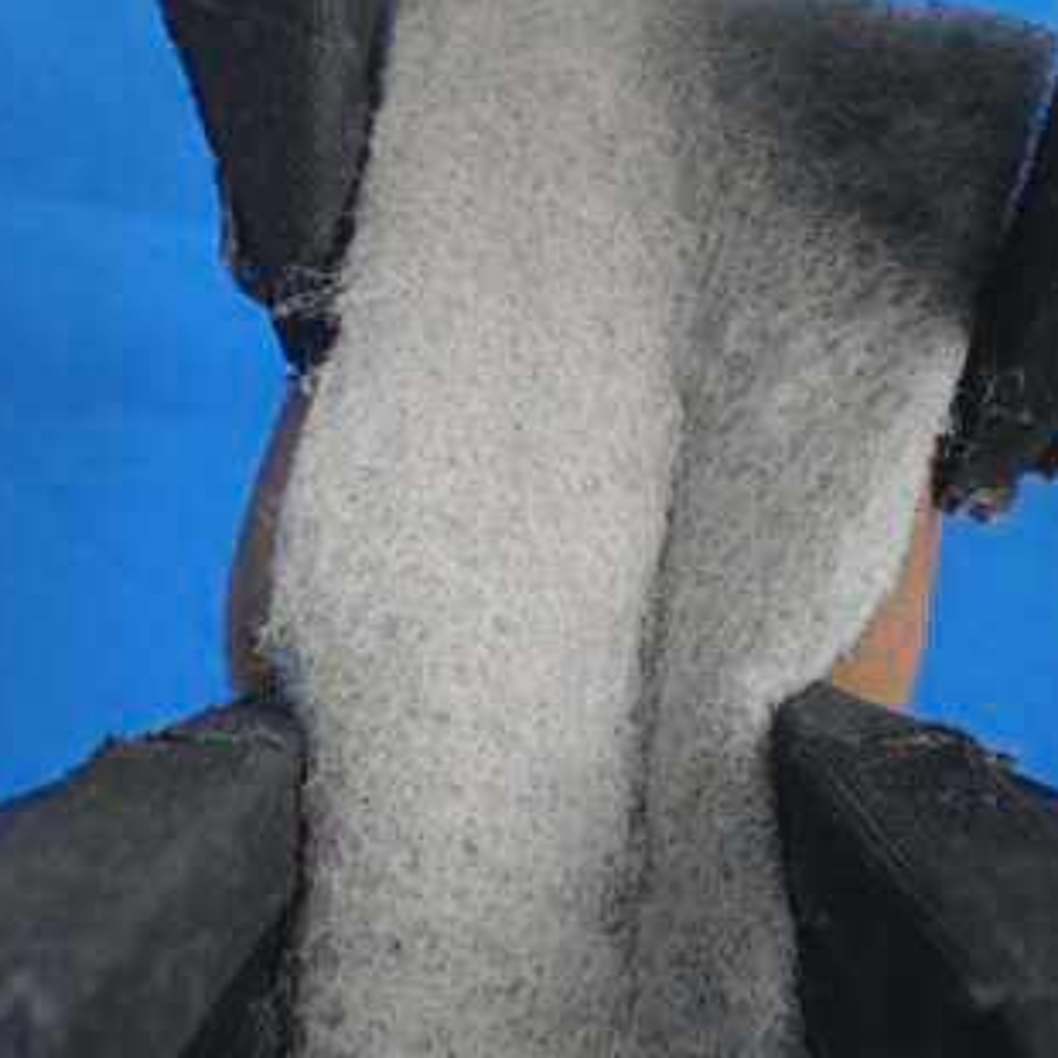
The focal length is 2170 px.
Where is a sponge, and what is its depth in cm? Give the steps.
Pixel: (677, 220)
Endpoints: (282, 519), (858, 631)
Size in pixels = √((858 - 282)² + (631 - 519)²) = 587 px
Actual size ≈ 3.9 cm
Depth = focal length × actual size / size in pixels = 2170 × 3.9 / 587 = 14.4 cm
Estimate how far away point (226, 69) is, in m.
0.14
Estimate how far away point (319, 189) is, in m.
0.15
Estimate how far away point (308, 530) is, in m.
0.14
